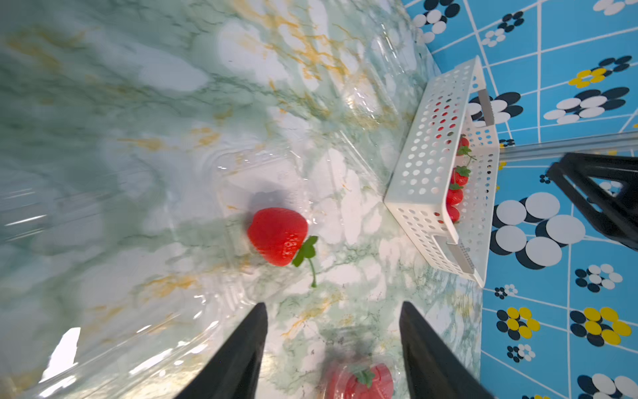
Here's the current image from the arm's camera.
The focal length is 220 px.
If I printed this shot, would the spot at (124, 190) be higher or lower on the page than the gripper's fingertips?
Higher.
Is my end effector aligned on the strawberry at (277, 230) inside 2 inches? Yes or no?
Yes.
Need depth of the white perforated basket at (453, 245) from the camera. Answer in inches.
10.7 inches.
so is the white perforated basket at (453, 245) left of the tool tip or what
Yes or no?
No.
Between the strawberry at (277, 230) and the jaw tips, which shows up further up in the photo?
The strawberry at (277, 230).
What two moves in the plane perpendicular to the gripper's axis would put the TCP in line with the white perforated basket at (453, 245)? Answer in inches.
5.9 inches right / 3.7 inches down.
